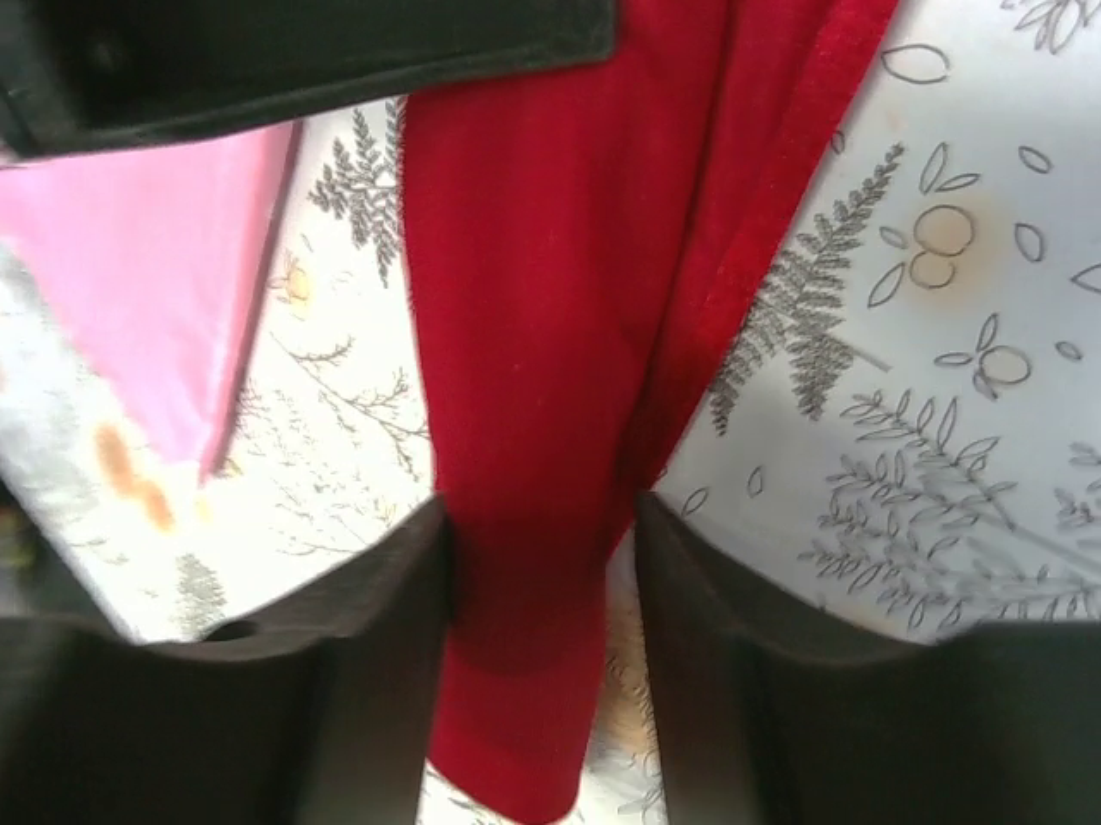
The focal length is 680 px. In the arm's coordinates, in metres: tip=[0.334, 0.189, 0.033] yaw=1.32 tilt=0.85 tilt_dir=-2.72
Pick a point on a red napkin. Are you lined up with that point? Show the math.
Red napkin: at (597, 210)
Where the gripper would land if lowered vertically: (544, 506)
Offset right in the image ≈ 0.015 m
Offset up in the image ≈ 0.063 m
Image right, in the arm's axes = (cos(yaw), sin(yaw)) = (cos(1.32), sin(1.32)) = (0.248, 0.969)
Image up, in the arm's axes = (-sin(yaw), cos(yaw)) = (-0.969, 0.248)
Move = offset right × image right + offset up × image up = 0.015 × (0.248, 0.969) + 0.063 × (-0.969, 0.248) = (-0.057, 0.030) m
New position = tip + move = (0.334, 0.189) + (-0.057, 0.030) = (0.277, 0.219) m
Length of the move = √((-0.057)² + 0.030²) = 0.064 m
Lined up (within 0.02 m)? 0.064 ≥ 0.02, so no
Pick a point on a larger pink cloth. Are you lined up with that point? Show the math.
Larger pink cloth: at (140, 244)
Where the gripper would land if lowered vertically: (544, 506)
Offset right in the image ≈ -0.197 m
Offset up in the image ≈ 0.058 m
Image right, in the arm's axes = (cos(yaw), sin(yaw)) = (cos(1.32), sin(1.32)) = (0.248, 0.969)
Image up, in the arm's axes = (-sin(yaw), cos(yaw)) = (-0.969, 0.248)
Move = offset right × image right + offset up × image up = -0.197 × (0.248, 0.969) + 0.058 × (-0.969, 0.248) = (-0.105, -0.177) m
New position = tip + move = (0.334, 0.189) + (-0.105, -0.177) = (0.229, 0.012) m
Length of the move = √((-0.105)² + (-0.177)²) = 0.206 m
Lined up (within 0.02 m)? 0.206 ≥ 0.02, so no
